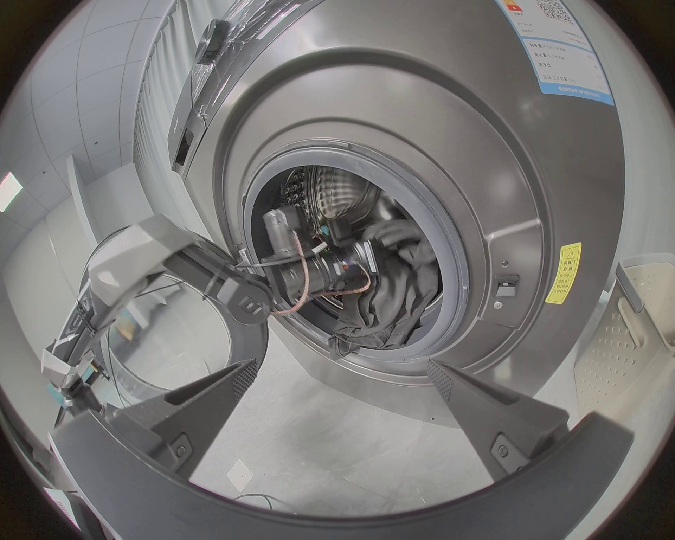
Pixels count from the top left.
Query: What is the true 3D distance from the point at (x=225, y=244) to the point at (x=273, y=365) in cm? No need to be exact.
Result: I'd say 63 cm.
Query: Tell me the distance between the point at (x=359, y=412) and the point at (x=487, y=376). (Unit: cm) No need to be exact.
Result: It's about 43 cm.
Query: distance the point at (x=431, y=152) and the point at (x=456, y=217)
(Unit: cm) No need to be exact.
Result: It's about 5 cm.
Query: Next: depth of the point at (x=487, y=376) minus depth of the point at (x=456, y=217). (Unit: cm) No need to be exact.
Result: The gap is 6 cm.
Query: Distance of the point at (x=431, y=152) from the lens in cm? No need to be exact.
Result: Roughly 10 cm from the viewpoint.
